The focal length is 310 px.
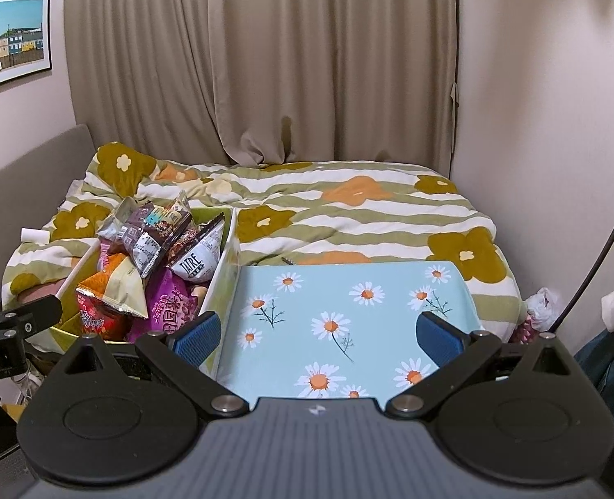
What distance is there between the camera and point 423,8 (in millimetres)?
1050

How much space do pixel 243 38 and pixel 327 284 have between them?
4.127 ft

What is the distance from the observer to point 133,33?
3.551ft

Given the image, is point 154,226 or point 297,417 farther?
point 154,226

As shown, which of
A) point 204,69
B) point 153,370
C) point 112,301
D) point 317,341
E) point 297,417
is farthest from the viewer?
point 204,69

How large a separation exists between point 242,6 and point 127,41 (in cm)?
64.6

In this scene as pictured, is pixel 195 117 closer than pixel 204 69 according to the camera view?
No

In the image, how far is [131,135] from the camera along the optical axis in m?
1.43

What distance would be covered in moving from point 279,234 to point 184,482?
0.93 metres

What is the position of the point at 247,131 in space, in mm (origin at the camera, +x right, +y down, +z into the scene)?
(-294, -577, 1402)

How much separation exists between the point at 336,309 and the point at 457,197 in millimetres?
924

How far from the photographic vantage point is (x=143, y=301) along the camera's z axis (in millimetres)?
327

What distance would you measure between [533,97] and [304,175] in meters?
0.98

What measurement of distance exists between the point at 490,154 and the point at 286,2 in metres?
1.14

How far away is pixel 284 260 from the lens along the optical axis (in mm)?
888

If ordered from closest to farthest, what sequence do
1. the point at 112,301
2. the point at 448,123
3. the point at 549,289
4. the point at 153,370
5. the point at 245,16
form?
the point at 153,370 → the point at 112,301 → the point at 549,289 → the point at 245,16 → the point at 448,123

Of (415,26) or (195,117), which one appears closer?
(415,26)

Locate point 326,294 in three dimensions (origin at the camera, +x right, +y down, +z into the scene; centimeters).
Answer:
(3.2, 7.6, 51.2)

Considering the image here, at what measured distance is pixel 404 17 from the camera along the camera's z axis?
3.617 ft

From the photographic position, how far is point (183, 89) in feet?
4.30

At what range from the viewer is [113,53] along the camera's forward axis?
1121mm

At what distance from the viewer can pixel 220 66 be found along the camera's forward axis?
118.8cm

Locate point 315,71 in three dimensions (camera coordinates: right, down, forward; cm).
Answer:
(3.7, -85.2, 128.9)
